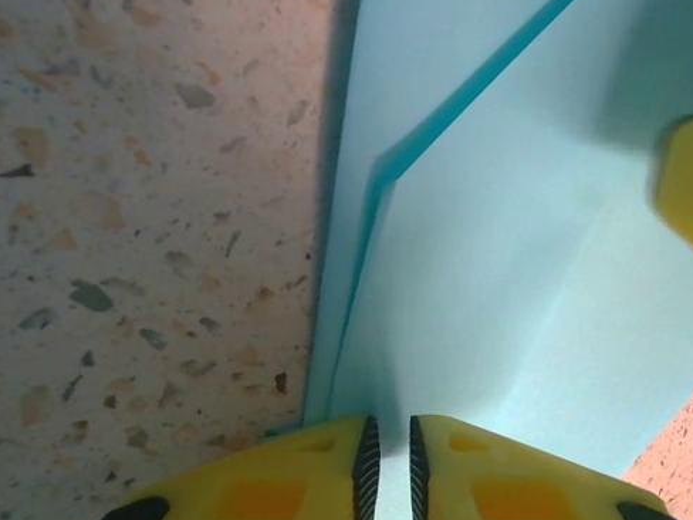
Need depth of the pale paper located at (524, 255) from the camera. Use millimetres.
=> 96
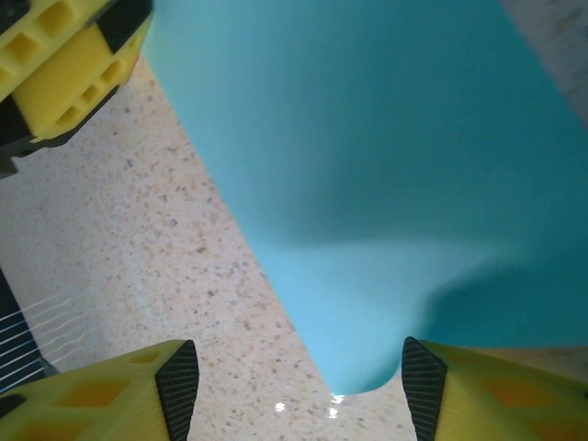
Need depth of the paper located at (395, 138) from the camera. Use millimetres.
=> 86
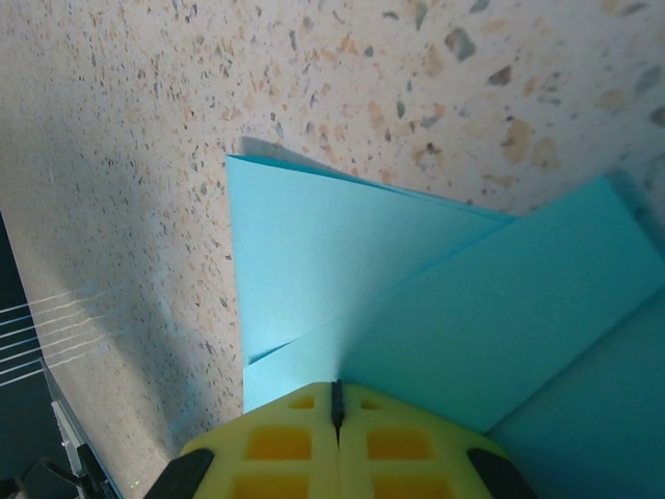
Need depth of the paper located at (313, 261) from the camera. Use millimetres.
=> 89
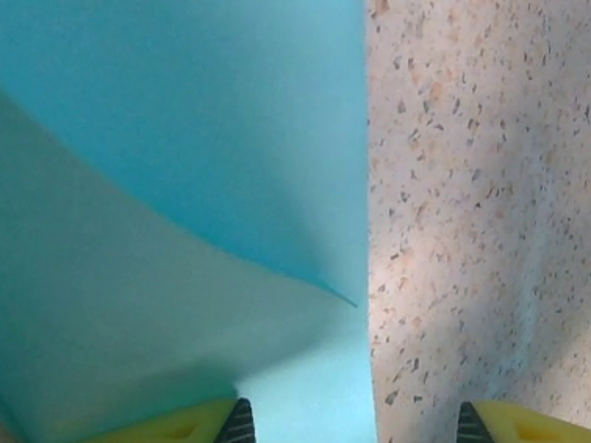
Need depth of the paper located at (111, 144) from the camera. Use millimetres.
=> 74
